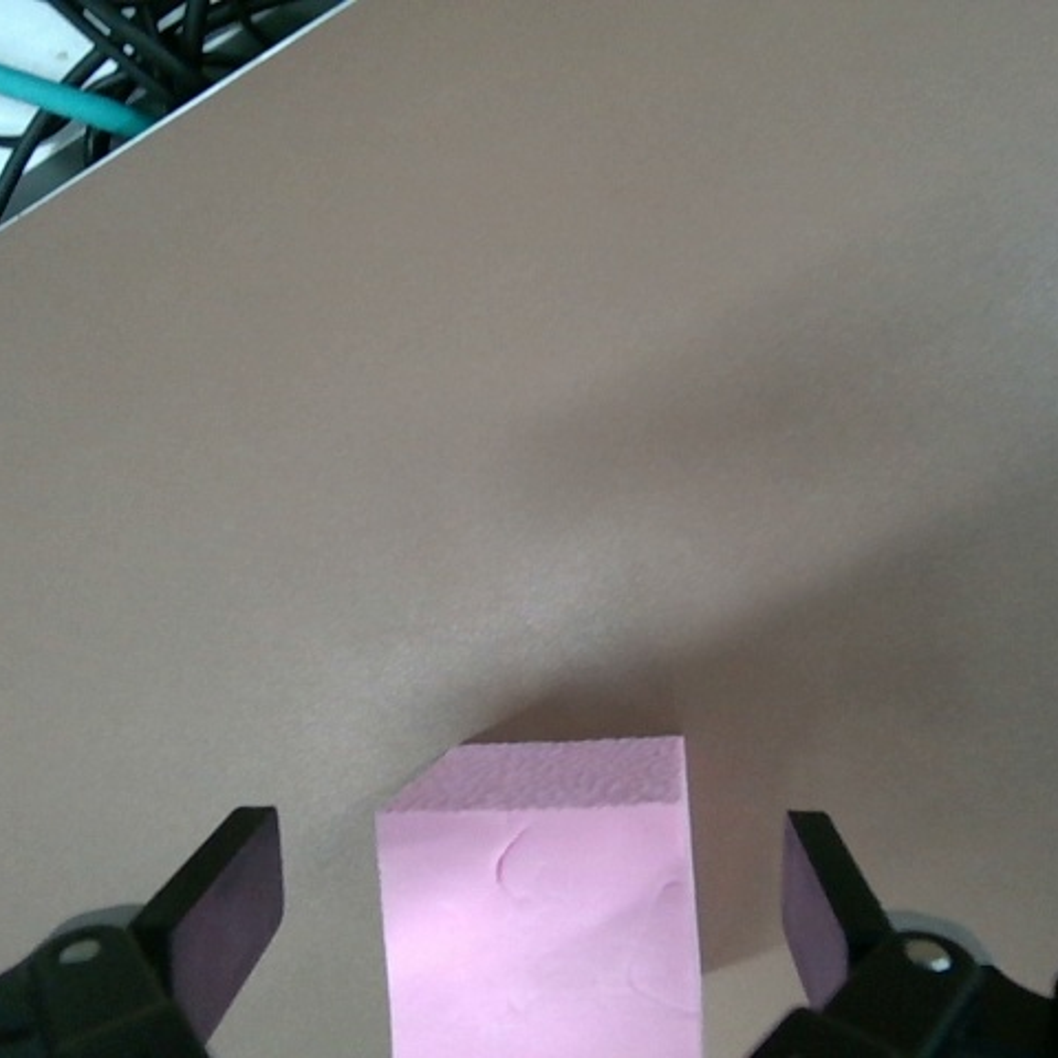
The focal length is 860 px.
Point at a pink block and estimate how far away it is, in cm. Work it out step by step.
Pixel: (536, 858)
Edge pixels: (385, 909), (693, 896)
Size in the image = sqrt((693 - 385)^2 + (909 - 896)^2) = 308 px
Real size ≈ 6.0 cm
Depth = focal length * real size / size in the image = 860 * 6.0 / 308 = 16.8 cm
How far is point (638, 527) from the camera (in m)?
0.220
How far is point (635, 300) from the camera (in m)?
0.221
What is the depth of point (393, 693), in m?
0.228
